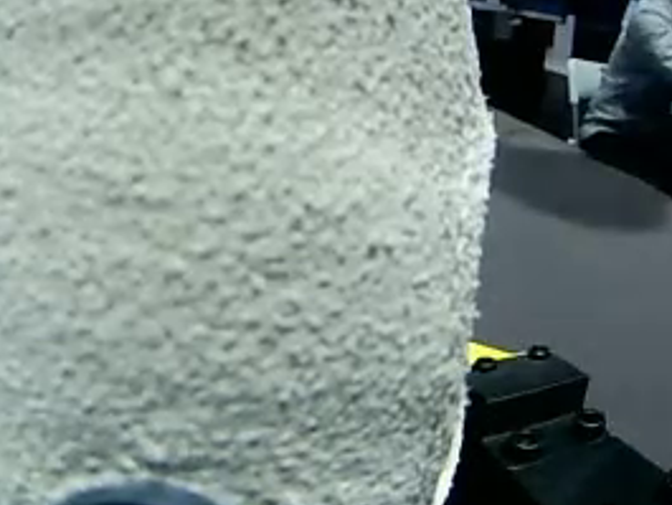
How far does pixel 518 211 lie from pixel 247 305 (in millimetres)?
273

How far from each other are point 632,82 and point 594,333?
137.1cm

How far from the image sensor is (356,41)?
5.2cm

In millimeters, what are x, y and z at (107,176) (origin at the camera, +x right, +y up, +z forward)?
(-21, 7, 47)

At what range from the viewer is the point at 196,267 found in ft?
0.16

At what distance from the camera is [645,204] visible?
0.33 metres

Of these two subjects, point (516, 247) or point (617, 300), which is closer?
point (617, 300)

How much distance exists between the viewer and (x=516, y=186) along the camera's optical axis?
0.33 metres

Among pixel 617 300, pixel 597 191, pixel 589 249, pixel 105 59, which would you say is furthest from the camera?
pixel 597 191

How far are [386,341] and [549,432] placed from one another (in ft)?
0.13

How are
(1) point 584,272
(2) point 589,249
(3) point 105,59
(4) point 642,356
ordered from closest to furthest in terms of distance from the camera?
(3) point 105,59, (4) point 642,356, (1) point 584,272, (2) point 589,249

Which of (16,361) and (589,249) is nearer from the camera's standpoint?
(16,361)

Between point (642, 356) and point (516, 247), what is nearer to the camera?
point (642, 356)

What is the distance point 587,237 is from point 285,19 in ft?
0.87

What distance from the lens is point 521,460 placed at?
69mm

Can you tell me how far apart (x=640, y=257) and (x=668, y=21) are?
129.7 centimetres

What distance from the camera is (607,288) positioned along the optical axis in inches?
8.83

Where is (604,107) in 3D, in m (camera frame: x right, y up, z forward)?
(0.812, 0.369, 1.407)

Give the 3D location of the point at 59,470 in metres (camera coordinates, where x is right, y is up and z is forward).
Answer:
(-0.027, -0.025, 0.048)

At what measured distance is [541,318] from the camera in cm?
20.0

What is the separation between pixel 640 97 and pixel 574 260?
127.5 cm

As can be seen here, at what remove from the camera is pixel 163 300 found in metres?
0.05

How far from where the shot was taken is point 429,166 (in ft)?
0.19
